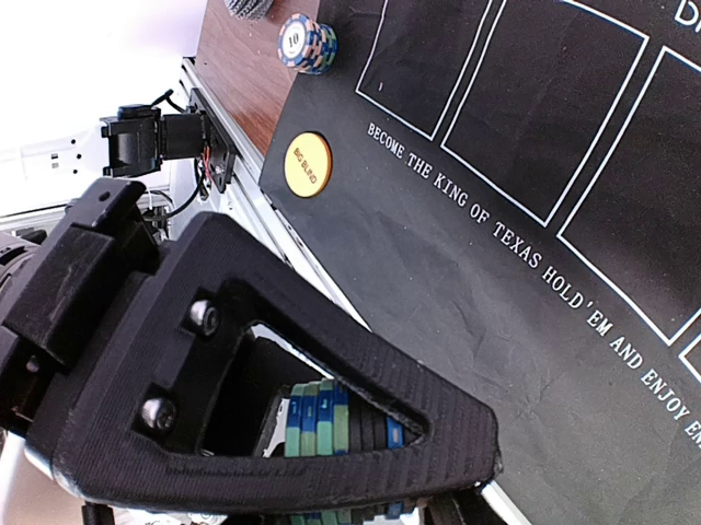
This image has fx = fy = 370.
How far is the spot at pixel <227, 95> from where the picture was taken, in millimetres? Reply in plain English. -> The spot at pixel <227, 95> has a depth from the camera of 398 millimetres.
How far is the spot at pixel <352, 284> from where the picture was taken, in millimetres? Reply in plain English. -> The spot at pixel <352, 284> has a depth from the camera of 260 millimetres.
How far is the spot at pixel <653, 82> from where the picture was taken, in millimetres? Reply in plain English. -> The spot at pixel <653, 82> has a depth from the camera of 96 millimetres.
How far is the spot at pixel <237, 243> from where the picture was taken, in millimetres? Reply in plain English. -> The spot at pixel <237, 243> has a depth from the camera of 77 millimetres.
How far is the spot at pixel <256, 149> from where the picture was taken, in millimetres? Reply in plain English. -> The spot at pixel <256, 149> has a depth from the camera of 367 millimetres.
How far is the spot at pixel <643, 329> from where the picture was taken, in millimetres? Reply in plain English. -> The spot at pixel <643, 329> has a depth from the camera of 117 millimetres.
